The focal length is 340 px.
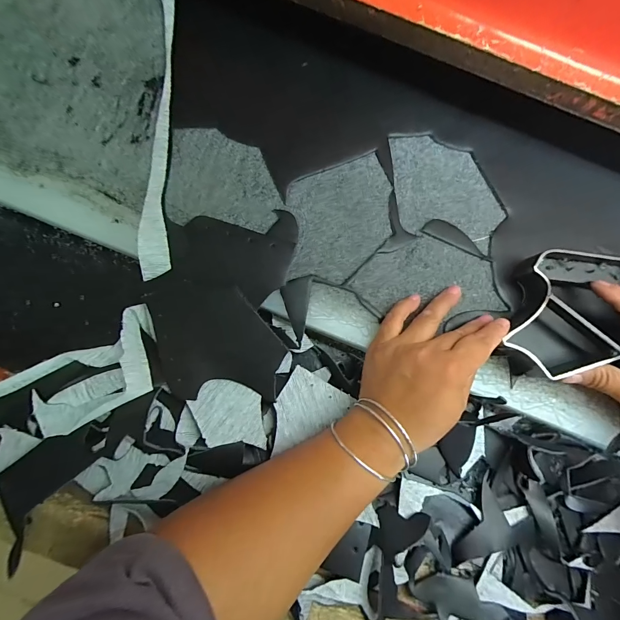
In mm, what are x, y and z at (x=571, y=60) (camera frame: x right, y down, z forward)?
(216, -206, 278)

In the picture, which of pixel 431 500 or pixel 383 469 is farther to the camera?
pixel 431 500

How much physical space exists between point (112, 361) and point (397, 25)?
38.5 centimetres

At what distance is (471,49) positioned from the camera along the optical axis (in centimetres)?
28.5

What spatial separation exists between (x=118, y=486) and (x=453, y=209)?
389mm

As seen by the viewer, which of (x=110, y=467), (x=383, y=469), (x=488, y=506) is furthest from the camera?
(x=488, y=506)

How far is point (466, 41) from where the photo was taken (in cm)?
28.2

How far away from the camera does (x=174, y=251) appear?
1.016 ft

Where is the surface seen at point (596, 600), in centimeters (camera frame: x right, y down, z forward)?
(25.1, 25.4, 29.4)

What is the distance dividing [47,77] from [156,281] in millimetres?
223

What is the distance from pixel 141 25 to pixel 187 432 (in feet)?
1.30

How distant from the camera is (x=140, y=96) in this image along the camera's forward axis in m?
0.33

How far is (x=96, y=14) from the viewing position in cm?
33.2

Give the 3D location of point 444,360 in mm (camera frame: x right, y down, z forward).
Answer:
(102, 38, 255)

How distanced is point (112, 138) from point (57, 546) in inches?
13.47

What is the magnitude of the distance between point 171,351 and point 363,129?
0.29 m

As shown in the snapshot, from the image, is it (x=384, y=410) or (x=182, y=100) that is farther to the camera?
(x=182, y=100)

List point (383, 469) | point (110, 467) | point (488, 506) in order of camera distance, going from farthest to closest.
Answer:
point (488, 506), point (110, 467), point (383, 469)

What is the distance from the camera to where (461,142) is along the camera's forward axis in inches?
13.45

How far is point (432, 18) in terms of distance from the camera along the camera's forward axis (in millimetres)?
281

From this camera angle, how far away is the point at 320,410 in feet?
1.03

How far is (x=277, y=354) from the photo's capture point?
308mm
